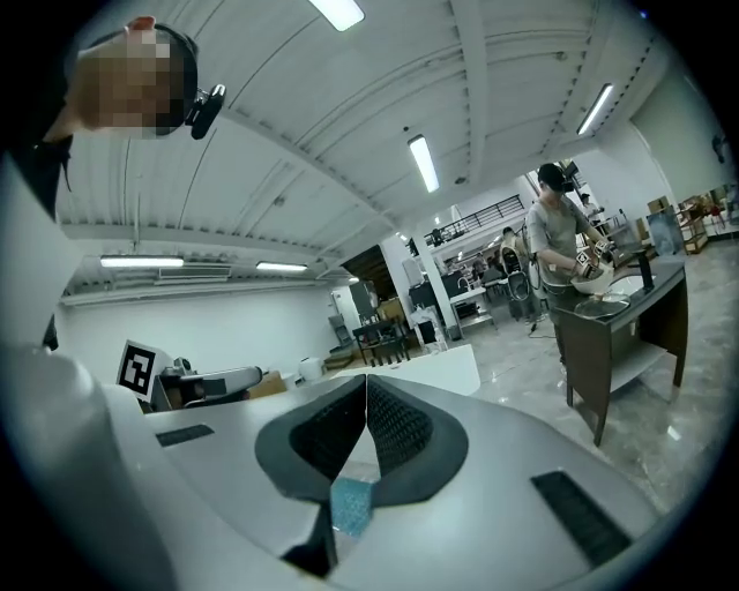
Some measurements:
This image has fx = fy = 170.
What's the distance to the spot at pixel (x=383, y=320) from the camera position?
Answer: ~151.0 in.
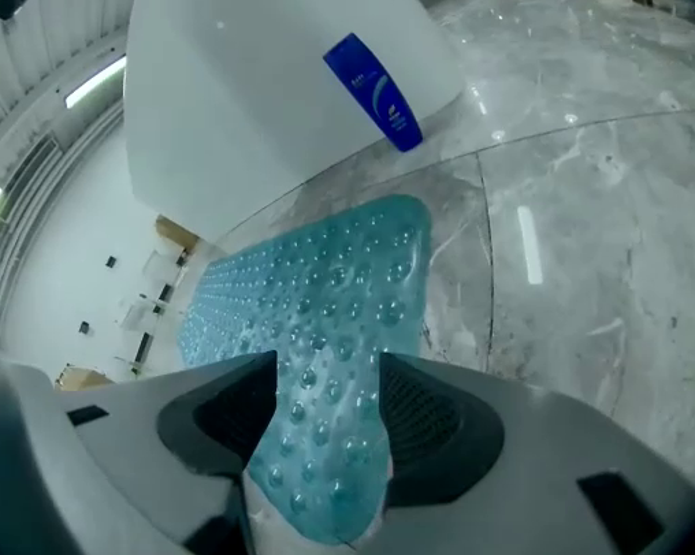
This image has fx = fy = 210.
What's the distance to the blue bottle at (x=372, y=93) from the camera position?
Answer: ~7.9 in.
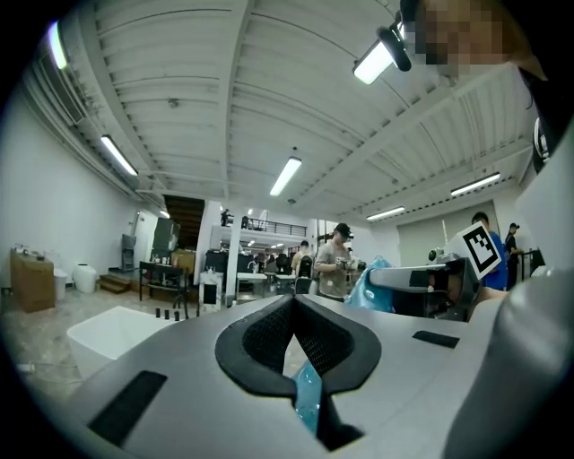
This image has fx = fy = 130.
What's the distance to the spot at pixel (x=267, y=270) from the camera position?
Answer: ~161.2 in.
